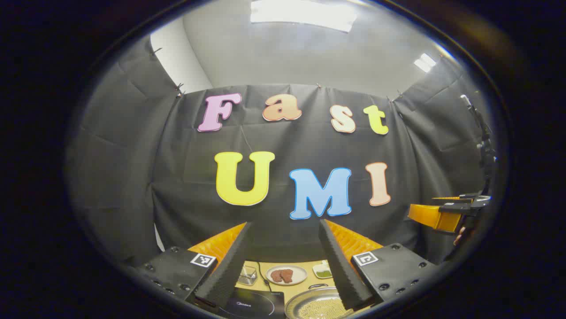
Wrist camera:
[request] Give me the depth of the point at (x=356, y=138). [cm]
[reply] 90.7
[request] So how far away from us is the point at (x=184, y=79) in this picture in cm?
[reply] 138.7
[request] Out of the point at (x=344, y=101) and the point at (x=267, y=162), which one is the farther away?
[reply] point at (x=344, y=101)
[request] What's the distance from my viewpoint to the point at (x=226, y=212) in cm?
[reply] 74.6
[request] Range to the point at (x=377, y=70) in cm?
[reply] 148.9
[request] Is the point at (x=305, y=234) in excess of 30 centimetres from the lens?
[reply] Yes.
